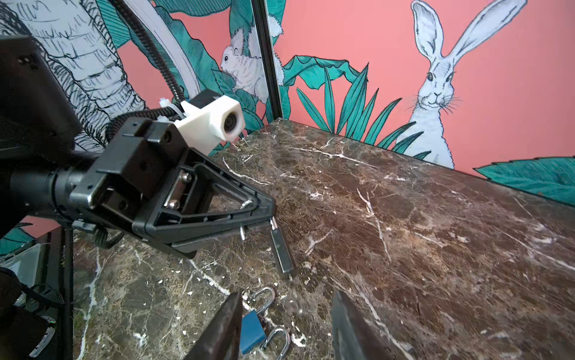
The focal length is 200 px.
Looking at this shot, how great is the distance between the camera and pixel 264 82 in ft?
2.55

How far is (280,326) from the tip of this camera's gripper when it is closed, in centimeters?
22.7

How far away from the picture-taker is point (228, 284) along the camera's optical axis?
0.34 m

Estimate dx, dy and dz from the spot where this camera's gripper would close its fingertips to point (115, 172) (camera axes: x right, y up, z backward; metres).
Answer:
(-0.094, 0.058, -0.018)

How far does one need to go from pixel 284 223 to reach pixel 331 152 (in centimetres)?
26.2

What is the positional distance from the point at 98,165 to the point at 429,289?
383mm

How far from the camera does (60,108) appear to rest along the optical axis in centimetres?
14.2

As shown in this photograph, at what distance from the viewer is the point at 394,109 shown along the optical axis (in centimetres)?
51.6

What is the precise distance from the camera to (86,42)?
438 mm

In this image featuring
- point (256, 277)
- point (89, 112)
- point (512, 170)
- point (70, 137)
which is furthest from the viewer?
point (89, 112)

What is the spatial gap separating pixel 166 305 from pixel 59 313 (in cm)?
19.1

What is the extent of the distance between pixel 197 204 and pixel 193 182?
0.79 inches

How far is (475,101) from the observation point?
0.40 m

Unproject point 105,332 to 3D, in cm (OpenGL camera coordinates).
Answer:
(-27.7, -21.0, -31.0)

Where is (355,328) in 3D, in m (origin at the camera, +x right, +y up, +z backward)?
(0.024, -0.044, -0.067)

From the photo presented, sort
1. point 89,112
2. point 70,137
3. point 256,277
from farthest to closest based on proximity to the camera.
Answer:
point 89,112 > point 256,277 > point 70,137

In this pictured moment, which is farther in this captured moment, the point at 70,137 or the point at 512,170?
the point at 512,170

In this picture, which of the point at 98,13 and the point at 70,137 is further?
the point at 98,13

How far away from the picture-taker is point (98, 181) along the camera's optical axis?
110mm

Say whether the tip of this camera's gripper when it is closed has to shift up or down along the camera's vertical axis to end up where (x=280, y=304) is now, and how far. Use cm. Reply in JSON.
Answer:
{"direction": "down", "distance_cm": 11.3}

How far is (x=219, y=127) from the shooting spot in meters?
0.19

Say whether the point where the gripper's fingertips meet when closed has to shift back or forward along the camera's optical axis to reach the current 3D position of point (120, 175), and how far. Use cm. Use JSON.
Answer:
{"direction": "forward", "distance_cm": 1.9}

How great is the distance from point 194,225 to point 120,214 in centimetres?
4.3

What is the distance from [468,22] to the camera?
14.16 inches

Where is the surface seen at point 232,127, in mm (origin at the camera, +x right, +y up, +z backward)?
(-54, 57, -208)

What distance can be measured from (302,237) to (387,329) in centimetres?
17.8
